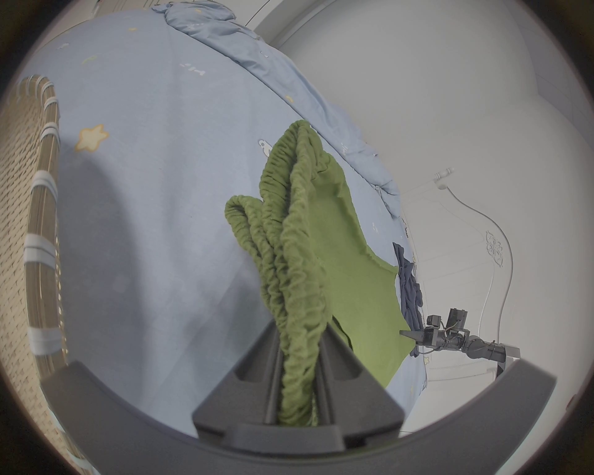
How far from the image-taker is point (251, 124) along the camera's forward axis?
21.9cm

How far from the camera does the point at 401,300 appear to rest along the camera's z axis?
1.600ft

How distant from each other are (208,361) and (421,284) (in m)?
1.161

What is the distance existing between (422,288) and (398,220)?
46.9 cm

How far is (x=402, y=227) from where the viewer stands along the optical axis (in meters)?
1.003

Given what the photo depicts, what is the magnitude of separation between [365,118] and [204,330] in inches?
67.52

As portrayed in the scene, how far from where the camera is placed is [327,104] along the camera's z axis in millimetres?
436

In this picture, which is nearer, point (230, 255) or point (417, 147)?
point (230, 255)

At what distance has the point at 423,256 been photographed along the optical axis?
2.950 ft

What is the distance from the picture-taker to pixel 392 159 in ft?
4.844

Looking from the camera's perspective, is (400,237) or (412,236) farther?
(412,236)

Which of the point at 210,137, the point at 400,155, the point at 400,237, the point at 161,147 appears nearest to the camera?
the point at 161,147

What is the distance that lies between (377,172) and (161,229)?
79.4 centimetres

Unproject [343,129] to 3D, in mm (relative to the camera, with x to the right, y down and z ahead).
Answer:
(165, -384, 488)

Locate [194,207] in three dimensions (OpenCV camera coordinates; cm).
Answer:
(-9.0, -2.6, 12.4)

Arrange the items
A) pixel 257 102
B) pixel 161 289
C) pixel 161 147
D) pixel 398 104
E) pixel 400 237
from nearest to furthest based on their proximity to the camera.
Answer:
pixel 161 289
pixel 161 147
pixel 257 102
pixel 400 237
pixel 398 104

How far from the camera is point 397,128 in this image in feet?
3.878

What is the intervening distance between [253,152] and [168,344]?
0.752ft

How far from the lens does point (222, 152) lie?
16.4 cm

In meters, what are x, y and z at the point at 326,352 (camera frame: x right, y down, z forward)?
(0.013, 0.050, 0.060)

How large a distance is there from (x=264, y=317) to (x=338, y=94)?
5.262 feet

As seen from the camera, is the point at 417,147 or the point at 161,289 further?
the point at 417,147

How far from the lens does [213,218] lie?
135mm
